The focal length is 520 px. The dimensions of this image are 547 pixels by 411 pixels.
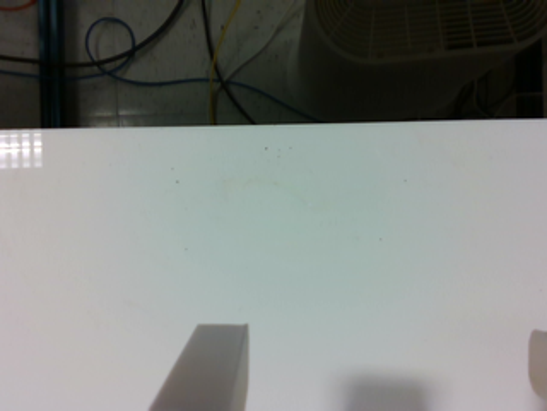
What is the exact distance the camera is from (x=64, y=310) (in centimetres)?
32.0

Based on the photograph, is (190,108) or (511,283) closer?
(511,283)

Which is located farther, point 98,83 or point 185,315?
point 98,83

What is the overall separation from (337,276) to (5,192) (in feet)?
0.68

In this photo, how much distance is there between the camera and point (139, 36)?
4.316 feet

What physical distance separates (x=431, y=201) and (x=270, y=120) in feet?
3.36

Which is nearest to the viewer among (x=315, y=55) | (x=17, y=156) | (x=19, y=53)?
(x=17, y=156)

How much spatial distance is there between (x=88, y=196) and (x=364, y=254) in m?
0.17

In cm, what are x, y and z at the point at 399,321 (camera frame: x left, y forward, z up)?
(-7.6, 32.1, -7.1)

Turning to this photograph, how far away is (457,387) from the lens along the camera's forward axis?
0.32 meters

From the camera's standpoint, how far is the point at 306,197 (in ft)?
1.05

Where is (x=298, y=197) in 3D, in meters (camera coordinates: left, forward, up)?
(-0.015, 0.320, 0.004)

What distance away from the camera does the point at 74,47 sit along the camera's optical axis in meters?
1.31

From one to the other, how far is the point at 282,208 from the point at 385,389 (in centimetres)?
12.7

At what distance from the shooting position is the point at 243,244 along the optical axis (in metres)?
0.32

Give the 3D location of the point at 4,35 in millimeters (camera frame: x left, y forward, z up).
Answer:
(669, 1307, 418)

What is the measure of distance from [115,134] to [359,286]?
0.18 metres

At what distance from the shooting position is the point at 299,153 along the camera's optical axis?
0.32m

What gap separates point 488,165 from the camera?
32.0 cm

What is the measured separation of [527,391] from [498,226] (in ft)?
0.33

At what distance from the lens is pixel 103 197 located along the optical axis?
0.32 metres

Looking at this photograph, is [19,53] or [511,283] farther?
[19,53]

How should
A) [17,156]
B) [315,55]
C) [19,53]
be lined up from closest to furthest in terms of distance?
[17,156] < [315,55] < [19,53]
